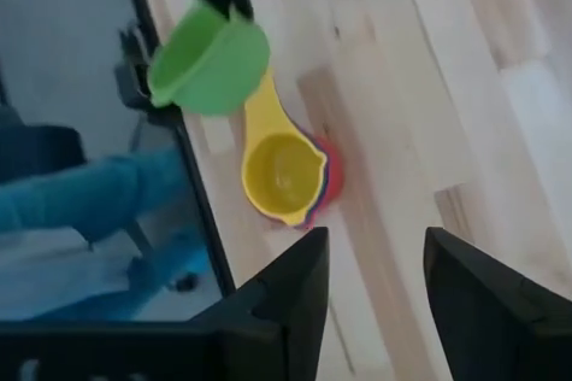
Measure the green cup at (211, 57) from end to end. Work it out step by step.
Real size: about 5.9 cm
Edges: (186, 109), (235, 11)
Size in the image = sqrt((235 - 186)^2 + (109 - 11)^2) = 110 px
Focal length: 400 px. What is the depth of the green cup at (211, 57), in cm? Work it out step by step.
Distance = focal length * real size / size in the image = 400 * 5.9 / 110 = 21.5 cm
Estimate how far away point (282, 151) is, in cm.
36.3
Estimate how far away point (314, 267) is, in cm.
8.0
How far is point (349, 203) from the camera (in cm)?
37.5
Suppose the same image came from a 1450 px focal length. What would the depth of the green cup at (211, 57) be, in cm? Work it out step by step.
Distance = focal length * real size / size in the image = 1450 * 5.9 / 110 = 77.8 cm
